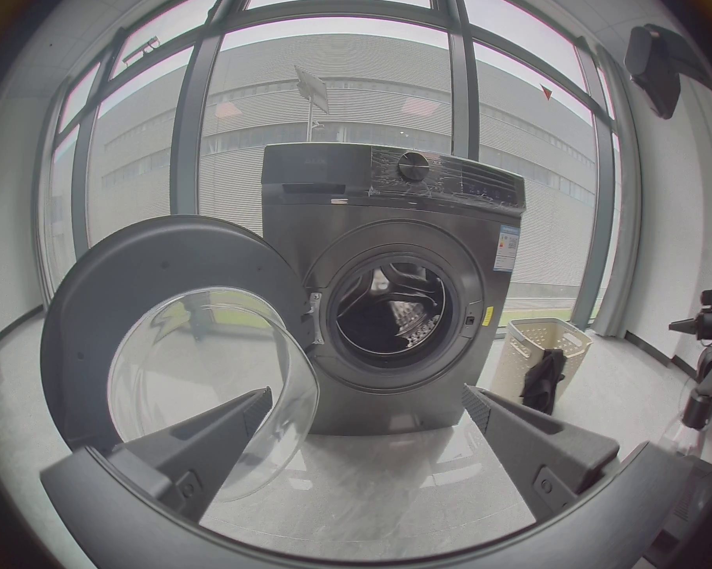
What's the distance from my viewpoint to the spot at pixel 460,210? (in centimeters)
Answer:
~38.2 cm
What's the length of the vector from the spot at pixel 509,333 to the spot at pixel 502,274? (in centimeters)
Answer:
~41.4 cm
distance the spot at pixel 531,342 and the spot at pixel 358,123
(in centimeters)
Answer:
~121.5 cm
